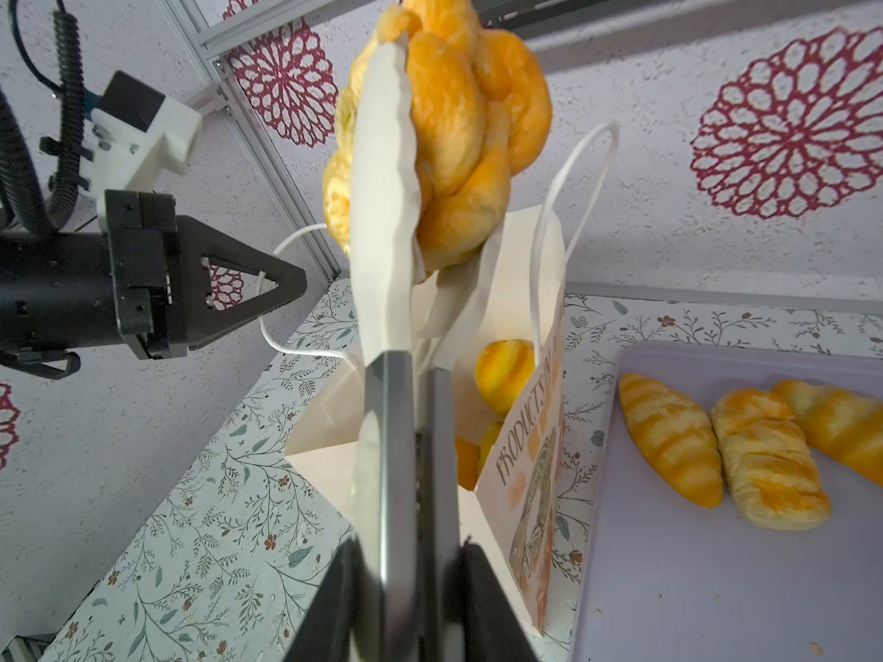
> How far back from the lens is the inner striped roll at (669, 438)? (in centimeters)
36.5 centimeters
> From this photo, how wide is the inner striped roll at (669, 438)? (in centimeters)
6.8 centimeters
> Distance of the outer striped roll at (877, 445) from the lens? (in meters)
0.315 meters
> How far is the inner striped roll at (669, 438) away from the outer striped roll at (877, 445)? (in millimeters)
144 millimeters
